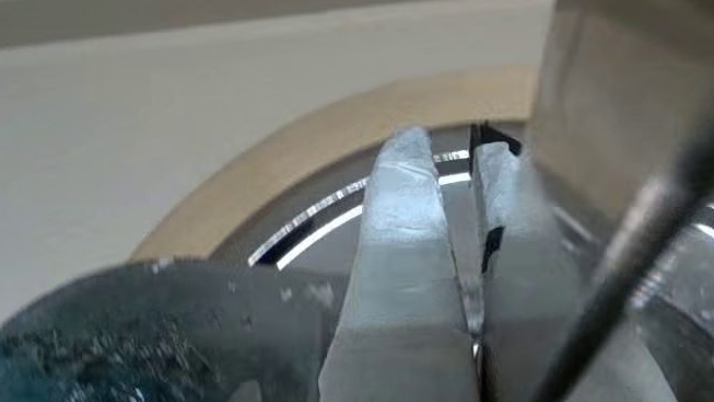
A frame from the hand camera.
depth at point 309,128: 0.241 m
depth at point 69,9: 0.264 m
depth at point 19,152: 0.260 m
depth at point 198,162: 0.252 m
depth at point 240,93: 0.259 m
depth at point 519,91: 0.242 m
